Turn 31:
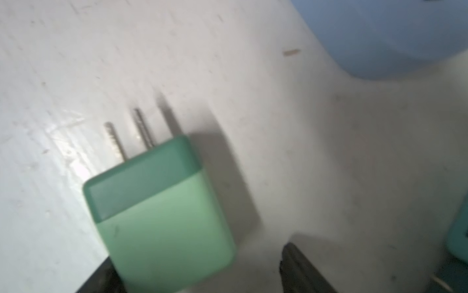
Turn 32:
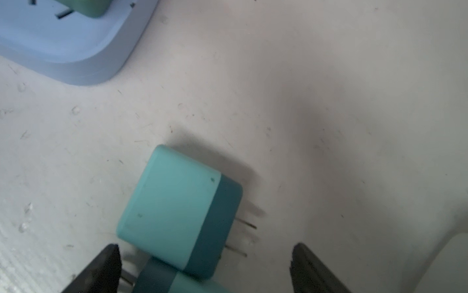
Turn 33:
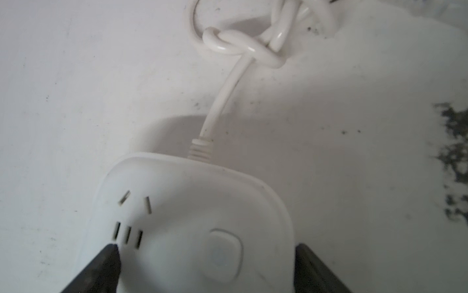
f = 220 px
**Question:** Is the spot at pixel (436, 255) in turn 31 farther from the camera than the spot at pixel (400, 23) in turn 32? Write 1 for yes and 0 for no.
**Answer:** 0

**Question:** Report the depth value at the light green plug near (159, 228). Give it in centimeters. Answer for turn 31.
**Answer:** 7.5 centimetres

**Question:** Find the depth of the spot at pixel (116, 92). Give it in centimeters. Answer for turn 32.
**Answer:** 11.1 centimetres

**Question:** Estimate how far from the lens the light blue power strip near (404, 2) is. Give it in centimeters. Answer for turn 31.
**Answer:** 7.9 centimetres

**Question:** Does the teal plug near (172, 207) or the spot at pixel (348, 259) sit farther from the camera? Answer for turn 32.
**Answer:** The spot at pixel (348, 259)

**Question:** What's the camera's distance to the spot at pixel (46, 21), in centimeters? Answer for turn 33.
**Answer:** 18.6 centimetres

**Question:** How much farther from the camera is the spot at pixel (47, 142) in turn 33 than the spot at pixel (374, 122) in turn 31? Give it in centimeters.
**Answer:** 4.8 centimetres

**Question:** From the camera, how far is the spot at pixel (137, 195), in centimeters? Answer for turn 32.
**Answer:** 8.9 centimetres

